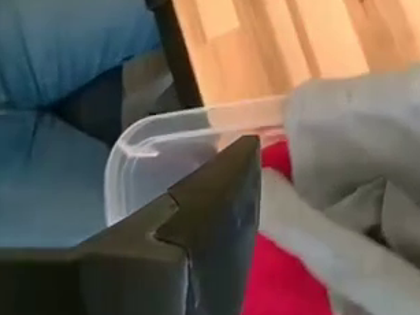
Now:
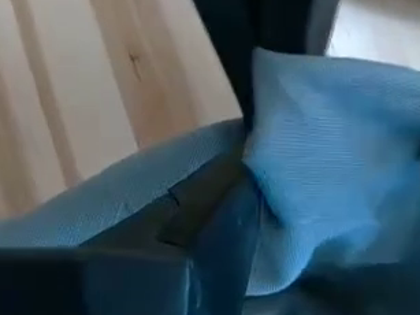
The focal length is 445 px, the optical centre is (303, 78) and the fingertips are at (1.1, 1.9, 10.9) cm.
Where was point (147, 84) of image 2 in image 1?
[373, 19]
